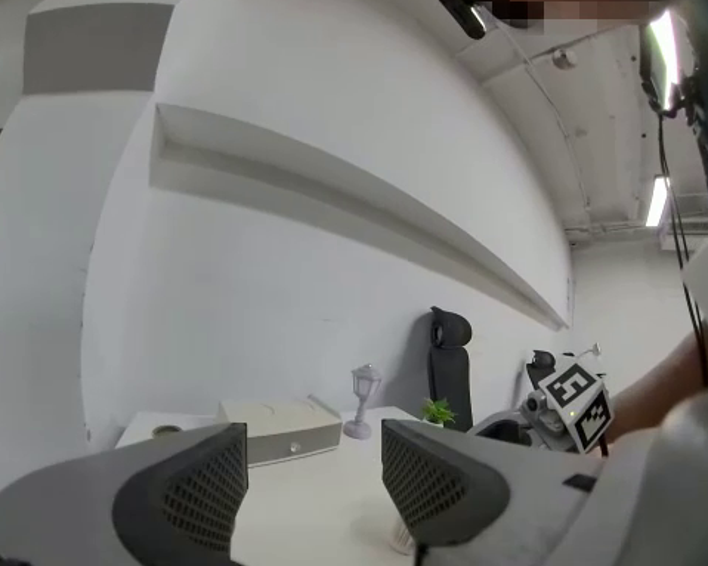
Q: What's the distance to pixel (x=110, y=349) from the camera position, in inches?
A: The camera is 11.9 inches from pixel (x=110, y=349).
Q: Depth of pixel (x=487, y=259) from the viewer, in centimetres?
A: That's 118.4 centimetres.
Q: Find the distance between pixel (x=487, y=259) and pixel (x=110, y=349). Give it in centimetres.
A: I get 157.2 centimetres.
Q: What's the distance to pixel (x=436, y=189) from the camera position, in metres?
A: Estimated at 0.827 metres.
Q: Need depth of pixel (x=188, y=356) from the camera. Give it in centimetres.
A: Roughly 46.6 centimetres.
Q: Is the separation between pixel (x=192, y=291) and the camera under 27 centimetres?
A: No
